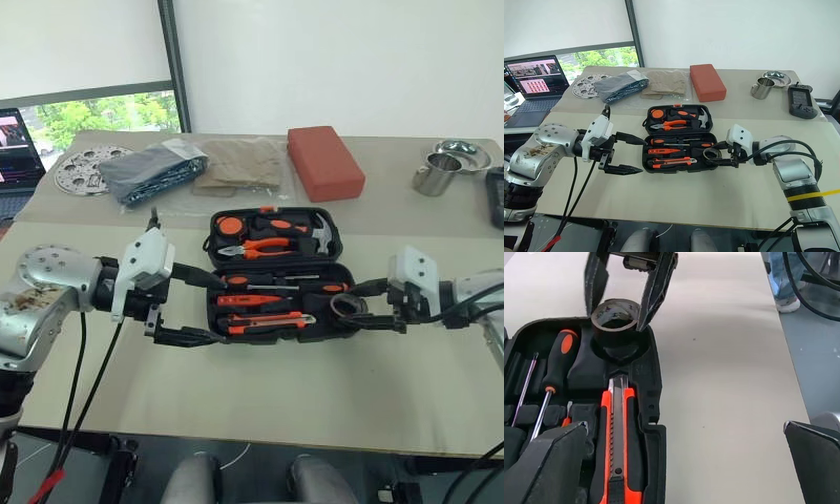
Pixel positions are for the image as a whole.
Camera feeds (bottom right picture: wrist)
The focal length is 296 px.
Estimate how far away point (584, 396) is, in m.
0.265
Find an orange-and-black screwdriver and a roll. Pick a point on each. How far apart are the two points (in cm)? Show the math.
Orange-and-black screwdriver: at (556, 374), depth ≈ 26.2 cm
Roll: at (617, 318), depth ≈ 29.0 cm
Offset in the image plane ≈ 7.7 cm
Depth offset = 29.0 - 26.2 = 2.8 cm
Distance = √(offset in the image plane² + depth offset²) = √(7.7² + 2.8²) = 8.2 cm
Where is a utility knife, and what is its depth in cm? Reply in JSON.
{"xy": [617, 456], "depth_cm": 22.0}
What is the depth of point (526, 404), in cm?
24.3
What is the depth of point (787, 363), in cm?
31.5
